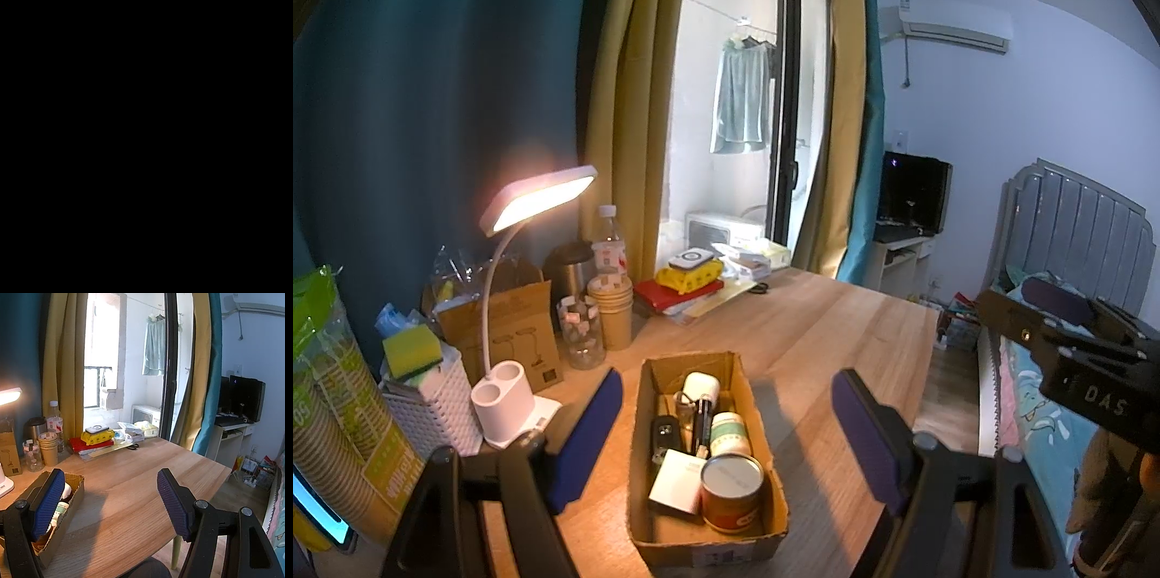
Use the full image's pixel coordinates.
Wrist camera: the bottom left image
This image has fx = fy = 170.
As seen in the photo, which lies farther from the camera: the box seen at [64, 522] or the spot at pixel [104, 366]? spot at pixel [104, 366]
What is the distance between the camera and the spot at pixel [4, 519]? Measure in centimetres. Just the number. 5.2
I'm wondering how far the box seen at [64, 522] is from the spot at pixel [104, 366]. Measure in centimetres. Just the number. 239.5
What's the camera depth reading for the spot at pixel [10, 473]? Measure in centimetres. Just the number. 42.9
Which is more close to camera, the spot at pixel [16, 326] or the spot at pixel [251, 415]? spot at pixel [16, 326]
